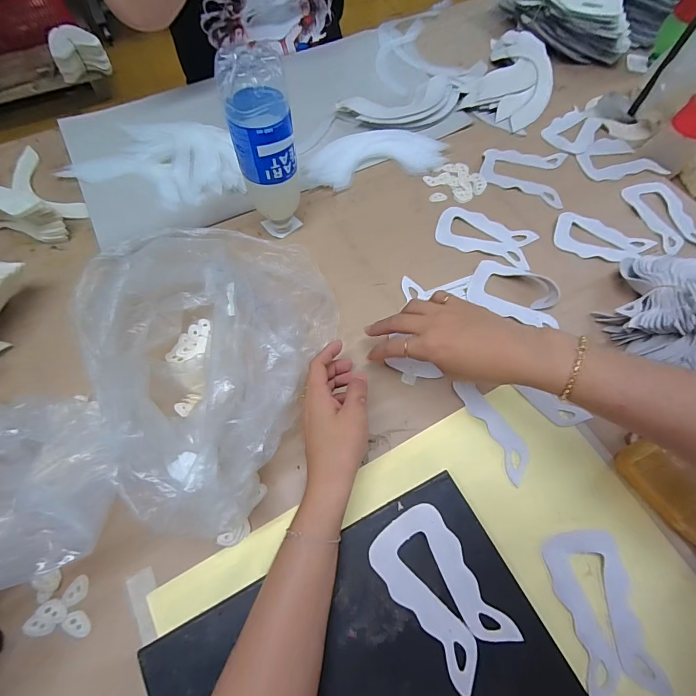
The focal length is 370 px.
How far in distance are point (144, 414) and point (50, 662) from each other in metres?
0.226

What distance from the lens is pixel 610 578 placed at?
0.335 meters

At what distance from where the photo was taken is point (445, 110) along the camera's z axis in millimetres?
584

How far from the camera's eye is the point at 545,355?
0.948 ft

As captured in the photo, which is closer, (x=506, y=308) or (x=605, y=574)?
(x=605, y=574)

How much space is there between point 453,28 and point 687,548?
86.8 cm

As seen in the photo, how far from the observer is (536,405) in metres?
0.404

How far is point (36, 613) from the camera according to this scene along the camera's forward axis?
0.322 m

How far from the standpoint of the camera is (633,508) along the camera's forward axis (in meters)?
0.362

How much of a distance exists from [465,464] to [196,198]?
0.486 m

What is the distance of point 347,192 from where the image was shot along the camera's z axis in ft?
1.726

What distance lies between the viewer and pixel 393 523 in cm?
33.4

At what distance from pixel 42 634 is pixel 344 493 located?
28.8 cm

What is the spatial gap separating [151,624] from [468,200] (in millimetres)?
600

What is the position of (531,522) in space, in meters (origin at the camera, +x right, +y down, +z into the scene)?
(0.177, 0.168, 0.356)

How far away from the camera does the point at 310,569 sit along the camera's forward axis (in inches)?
11.01

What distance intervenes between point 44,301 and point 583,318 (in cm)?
66.5

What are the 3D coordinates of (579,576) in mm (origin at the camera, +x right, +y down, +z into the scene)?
(212, 209, 339)

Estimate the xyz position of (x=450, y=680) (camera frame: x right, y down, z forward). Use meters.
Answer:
(0.080, 0.261, 0.290)

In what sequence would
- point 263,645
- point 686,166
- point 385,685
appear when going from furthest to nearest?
point 686,166 → point 385,685 → point 263,645

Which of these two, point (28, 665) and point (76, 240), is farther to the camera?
point (76, 240)

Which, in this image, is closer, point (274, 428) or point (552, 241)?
point (274, 428)

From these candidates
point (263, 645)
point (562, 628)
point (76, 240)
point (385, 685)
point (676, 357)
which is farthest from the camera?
point (76, 240)
